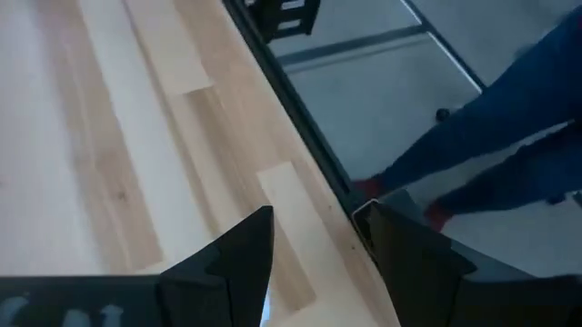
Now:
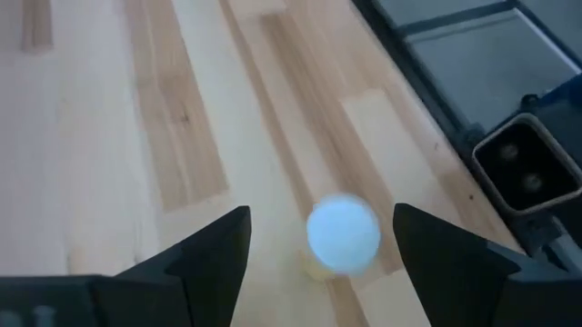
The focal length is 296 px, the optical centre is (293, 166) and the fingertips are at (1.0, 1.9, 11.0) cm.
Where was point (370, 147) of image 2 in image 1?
[279, 213]
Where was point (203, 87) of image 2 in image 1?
[137, 164]
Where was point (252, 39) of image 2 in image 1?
[180, 115]
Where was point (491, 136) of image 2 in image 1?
[370, 201]
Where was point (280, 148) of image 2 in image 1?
[207, 218]
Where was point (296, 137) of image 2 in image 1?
[220, 207]
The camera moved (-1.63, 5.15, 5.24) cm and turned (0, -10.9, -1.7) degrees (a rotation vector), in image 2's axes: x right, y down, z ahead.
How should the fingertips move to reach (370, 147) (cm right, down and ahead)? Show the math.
In image 1: (279, 213)
Lens distortion: small
With the camera's turn undone = (279, 213) rotated by (0, 10.9, 1.7) degrees = (334, 214)
Shift in y = 214 − 147 = 67 px
Pixels from centre = 214 − 166 = 48 px
Depth = (focal length × move down − pixels from centre × move ahead) / shift = (296 × 5.15 − 48 × 5.24) / 67 = (1524.4 − 251.52) / 67 = 1272.88 / 67 = 19.0 cm
Right of the camera = (x − centre x) × depth / focal length = (370 − 293) × 19.0 / 296 = 4.9 cm
Down from the camera = (y − centre y) × depth / focal length = (147 − 166) × 19.0 / 296 = -1.2 cm
Offset = (right, down, depth) − fingertips = (4.9, -1.2, 19.0) − (1.0, 1.9, 11.0) = (3.9, -3.1, 8.0) cm
Would closing now pinch that exact spot? no
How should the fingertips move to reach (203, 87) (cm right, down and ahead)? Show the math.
In image 1: (137, 164)
Lens distortion: small
With the camera's turn undone = (137, 164) rotated by (0, 10.9, 1.7) degrees = (203, 161)
Shift in y = 161 − 87 = 74 px
Pixels from centre = 161 − 166 = -5 px
Depth = (focal length × move down − pixels from centre × move ahead) / shift = (296 × 5.15 − (-5) × 5.24) / 74 = (1524.4 − (-26.2)) / 74 = 1550.6 / 74 = 21.0 cm
Right of the camera = (x − centre x) × depth / focal length = (203 − 293) × 21.0 / 296 = -6.4 cm
Down from the camera = (y − centre y) × depth / focal length = (87 − 166) × 21.0 / 296 = -5.6 cm
Offset = (right, down, depth) − fingertips = (-6.4, -5.6, 21.0) − (1.0, 1.9, 11.0) = (-7.4, -7.5, 10.0) cm
Would closing now pinch that exact spot? no
